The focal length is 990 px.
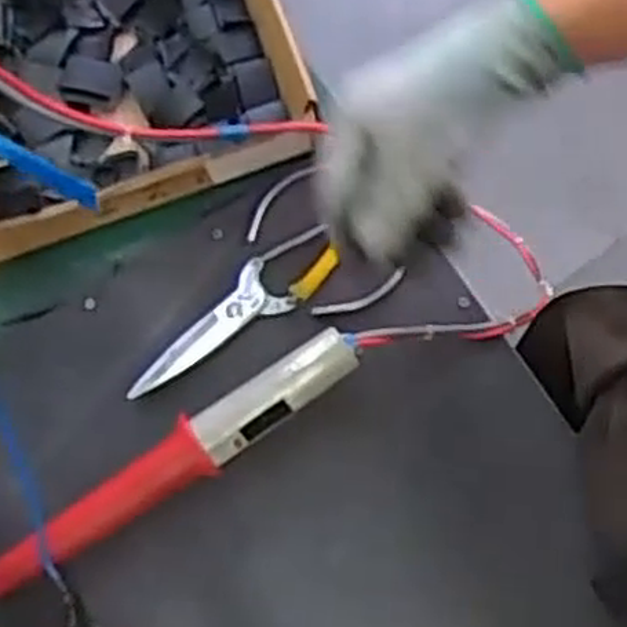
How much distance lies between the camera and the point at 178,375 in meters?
0.651

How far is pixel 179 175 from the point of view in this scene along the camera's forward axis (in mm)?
656

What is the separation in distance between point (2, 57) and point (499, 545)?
47.9 centimetres

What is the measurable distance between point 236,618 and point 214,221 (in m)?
0.264

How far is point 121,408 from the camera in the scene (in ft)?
2.105

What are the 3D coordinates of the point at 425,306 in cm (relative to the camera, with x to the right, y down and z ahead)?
(7.4, -0.5, 64.9)

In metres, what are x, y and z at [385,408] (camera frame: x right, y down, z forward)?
(0.045, 0.059, 0.616)

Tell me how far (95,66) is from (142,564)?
34.7 centimetres

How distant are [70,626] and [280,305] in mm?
231

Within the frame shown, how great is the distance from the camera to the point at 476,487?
23.53 inches

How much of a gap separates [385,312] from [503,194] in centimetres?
84.7

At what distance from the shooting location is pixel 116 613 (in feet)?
1.971

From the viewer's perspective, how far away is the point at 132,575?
60.5 centimetres

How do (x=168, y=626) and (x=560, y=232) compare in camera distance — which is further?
(x=560, y=232)

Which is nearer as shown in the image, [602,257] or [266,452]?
[266,452]

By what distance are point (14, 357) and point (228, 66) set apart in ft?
0.808

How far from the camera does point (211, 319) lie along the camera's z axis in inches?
26.10

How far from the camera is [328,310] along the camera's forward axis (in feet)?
2.141

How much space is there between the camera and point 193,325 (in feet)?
2.180

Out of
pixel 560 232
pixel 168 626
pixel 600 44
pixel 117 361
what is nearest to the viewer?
pixel 600 44

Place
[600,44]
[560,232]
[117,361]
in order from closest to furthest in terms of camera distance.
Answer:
1. [600,44]
2. [117,361]
3. [560,232]

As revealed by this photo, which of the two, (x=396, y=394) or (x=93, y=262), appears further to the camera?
(x=93, y=262)

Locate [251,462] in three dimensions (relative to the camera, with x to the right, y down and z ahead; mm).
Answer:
(-37, 90, 615)
